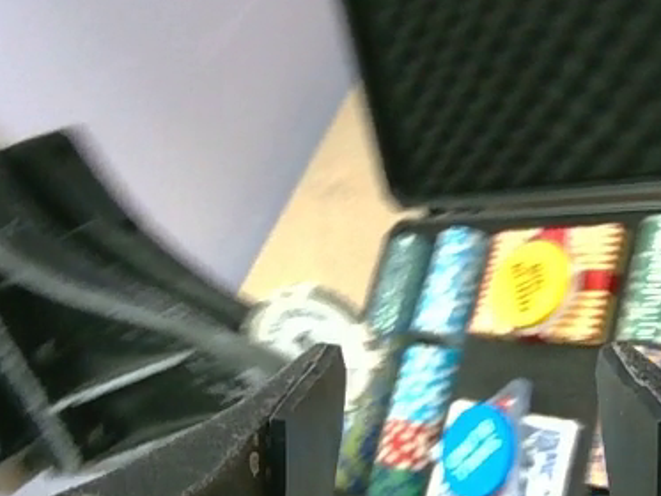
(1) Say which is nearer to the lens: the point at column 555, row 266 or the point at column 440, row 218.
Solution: point at column 555, row 266
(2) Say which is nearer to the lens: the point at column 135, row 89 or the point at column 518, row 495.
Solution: point at column 518, row 495
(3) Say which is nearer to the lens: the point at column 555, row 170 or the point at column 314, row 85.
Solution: point at column 555, row 170
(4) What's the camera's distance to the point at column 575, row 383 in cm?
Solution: 38.4
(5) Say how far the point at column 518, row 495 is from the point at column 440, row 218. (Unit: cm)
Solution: 20.9
